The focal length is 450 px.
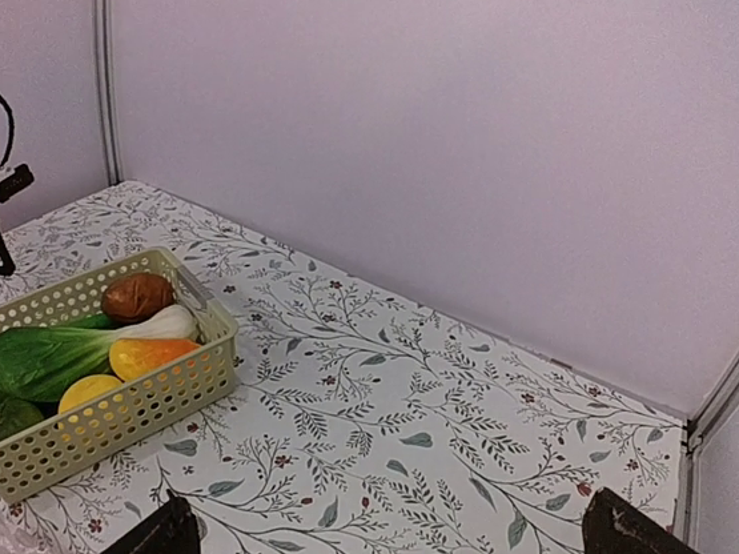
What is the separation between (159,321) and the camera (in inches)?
17.45

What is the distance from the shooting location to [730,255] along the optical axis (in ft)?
1.243

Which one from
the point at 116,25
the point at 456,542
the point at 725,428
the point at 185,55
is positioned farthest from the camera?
the point at 116,25

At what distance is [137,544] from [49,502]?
1.209ft

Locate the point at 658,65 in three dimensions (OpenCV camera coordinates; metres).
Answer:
(0.280, -0.210, 0.349)

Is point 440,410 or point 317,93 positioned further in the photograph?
point 317,93

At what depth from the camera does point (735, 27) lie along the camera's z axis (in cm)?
28.7

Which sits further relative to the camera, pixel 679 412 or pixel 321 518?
pixel 679 412

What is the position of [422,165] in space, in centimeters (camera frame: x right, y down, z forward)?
(6.4, -13.6, 54.1)

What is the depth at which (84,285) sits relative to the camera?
1.521 ft

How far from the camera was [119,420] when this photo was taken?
347 mm

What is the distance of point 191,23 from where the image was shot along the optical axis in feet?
2.078

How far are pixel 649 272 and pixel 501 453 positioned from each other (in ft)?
0.845

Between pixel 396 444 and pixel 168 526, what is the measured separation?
1.175 feet

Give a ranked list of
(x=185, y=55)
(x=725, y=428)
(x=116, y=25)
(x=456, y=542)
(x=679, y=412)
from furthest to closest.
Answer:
(x=116, y=25) → (x=185, y=55) → (x=679, y=412) → (x=725, y=428) → (x=456, y=542)

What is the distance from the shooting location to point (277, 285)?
61.8 cm

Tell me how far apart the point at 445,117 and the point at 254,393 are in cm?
37.0

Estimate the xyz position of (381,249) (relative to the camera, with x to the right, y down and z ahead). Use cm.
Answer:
(1.7, -3.8, 63.1)

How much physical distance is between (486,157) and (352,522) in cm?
40.1

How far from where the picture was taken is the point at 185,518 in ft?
0.288

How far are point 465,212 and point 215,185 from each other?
45.8 cm

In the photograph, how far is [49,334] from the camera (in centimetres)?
37.9

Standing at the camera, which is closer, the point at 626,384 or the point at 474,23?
the point at 474,23
